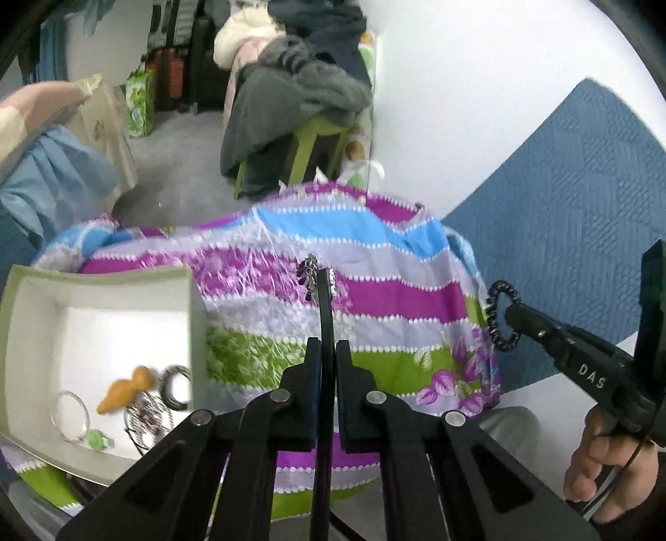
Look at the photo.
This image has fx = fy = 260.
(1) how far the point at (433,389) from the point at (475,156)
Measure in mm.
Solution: Approximately 451 mm.
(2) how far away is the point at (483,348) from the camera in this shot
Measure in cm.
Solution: Approximately 35.9 cm.
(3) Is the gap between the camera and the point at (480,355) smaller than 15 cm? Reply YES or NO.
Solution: NO.
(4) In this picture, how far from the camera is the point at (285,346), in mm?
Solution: Approximately 291 mm.
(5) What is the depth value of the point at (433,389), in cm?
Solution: Approximately 32.3 cm.
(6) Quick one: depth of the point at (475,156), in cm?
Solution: Approximately 42.2 cm.
